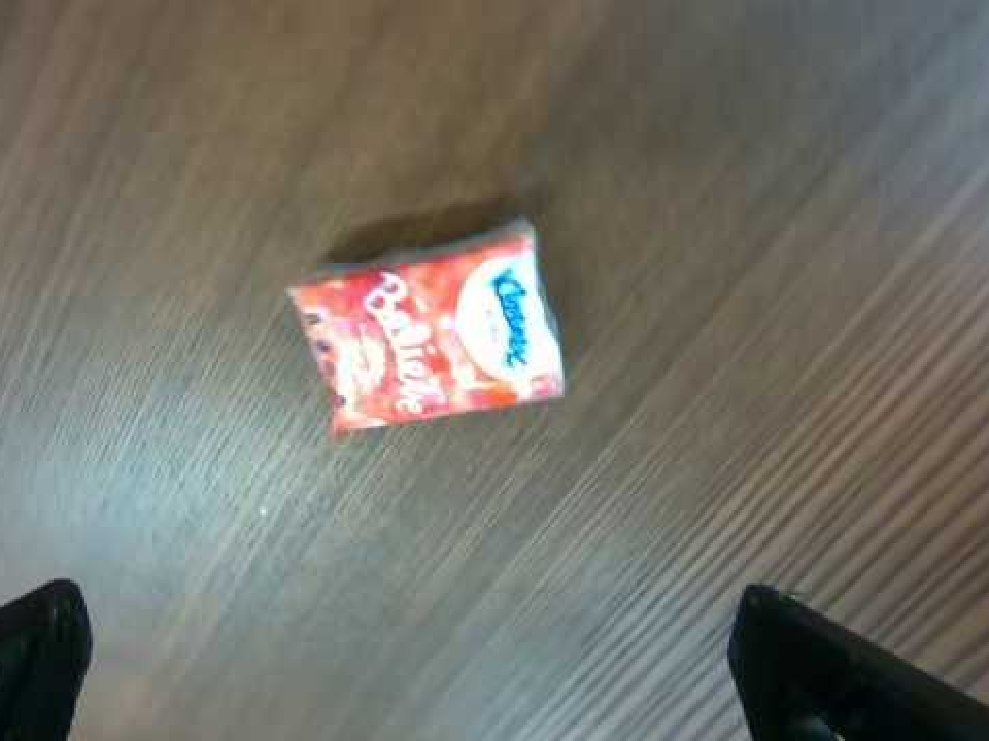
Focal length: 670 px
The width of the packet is 67 mm.
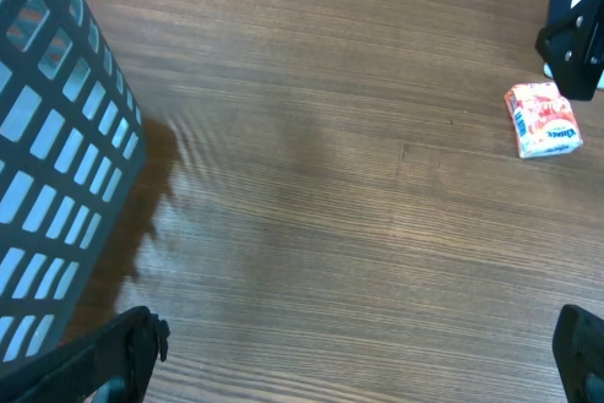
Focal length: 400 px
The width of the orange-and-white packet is 54 mm.
